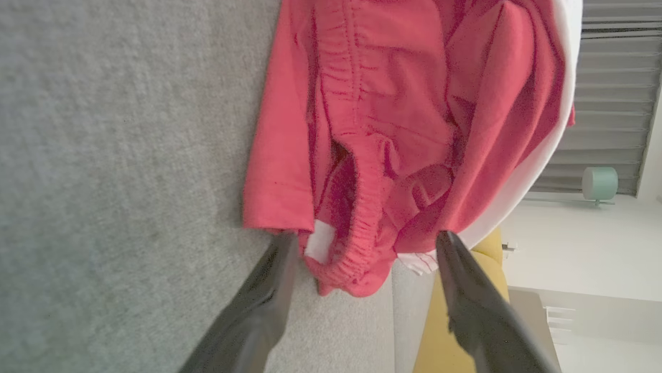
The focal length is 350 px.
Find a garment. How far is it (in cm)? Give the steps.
Position in the image: (408, 84)
Edge pixels: (261, 104), (569, 126)
Apparent span = √((569 − 261)² + (126 − 104)²) = 309 px
Physical span ≈ 12.1 cm
Depth = focal length × physical span ÷ apparent span = 350 × 12.1 ÷ 309 = 13.7 cm
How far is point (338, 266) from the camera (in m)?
0.147
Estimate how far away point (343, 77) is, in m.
0.142
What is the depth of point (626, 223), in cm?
270.0
